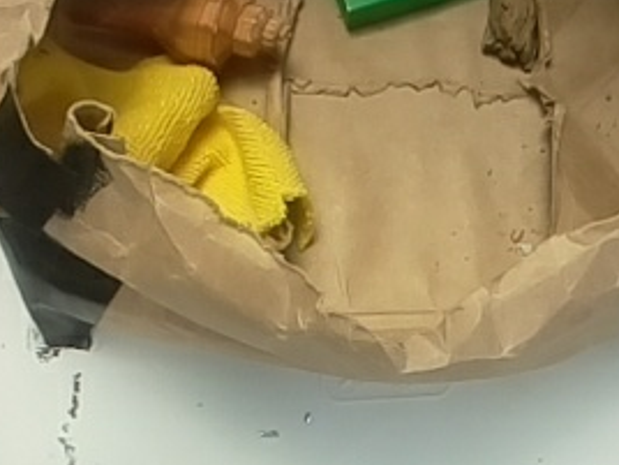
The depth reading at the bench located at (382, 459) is eleven inches.
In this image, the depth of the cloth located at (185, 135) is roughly eleven inches.
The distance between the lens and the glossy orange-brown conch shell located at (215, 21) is eleven inches.
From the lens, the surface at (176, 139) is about eleven inches away.
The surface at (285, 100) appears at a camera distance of twelve inches.
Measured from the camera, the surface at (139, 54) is twelve inches away.
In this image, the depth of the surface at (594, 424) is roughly eleven inches.
